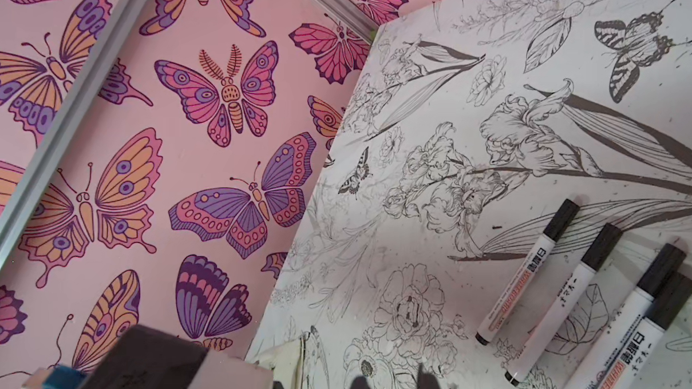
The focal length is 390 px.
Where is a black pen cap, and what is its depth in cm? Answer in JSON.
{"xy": [609, 235], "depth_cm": 28.7}
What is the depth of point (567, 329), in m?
0.295
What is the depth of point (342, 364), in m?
0.479
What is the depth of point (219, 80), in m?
0.699
